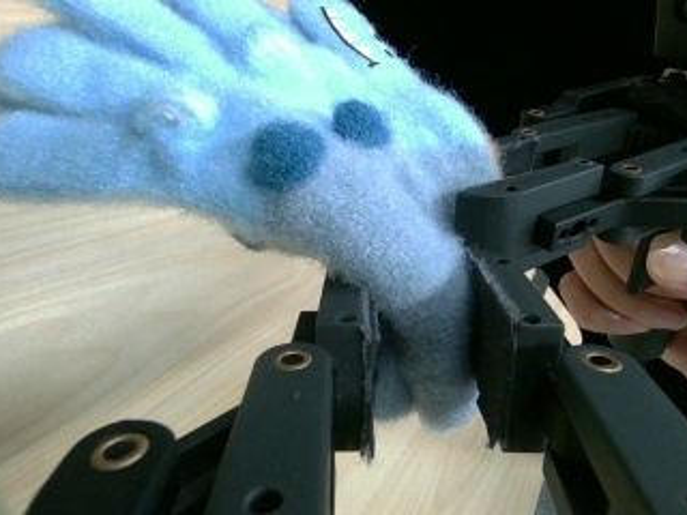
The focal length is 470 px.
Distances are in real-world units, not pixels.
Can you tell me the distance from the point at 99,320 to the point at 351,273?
6.40 inches

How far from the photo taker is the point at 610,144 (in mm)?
152

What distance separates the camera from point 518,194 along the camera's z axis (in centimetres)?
9.0

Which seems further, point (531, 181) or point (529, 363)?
point (531, 181)

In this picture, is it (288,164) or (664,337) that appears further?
(664,337)

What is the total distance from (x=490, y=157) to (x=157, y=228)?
0.643ft

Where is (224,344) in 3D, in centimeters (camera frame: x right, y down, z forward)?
(-5.9, 4.3, 23.8)

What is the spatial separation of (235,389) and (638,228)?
0.608 ft

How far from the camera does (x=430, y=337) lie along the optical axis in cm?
9.1

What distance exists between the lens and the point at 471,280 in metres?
0.093

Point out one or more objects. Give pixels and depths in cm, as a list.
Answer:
- blue fuzzy glove (245, 138): 8.3 cm

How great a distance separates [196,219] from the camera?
26.9 cm

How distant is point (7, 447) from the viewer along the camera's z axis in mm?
168

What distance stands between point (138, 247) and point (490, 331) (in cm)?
20.3

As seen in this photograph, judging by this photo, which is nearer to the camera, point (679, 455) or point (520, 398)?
point (679, 455)

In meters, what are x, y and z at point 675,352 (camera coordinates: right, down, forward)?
(0.154, 0.044, 0.204)

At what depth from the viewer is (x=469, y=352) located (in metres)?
0.092

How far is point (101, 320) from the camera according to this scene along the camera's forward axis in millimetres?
209
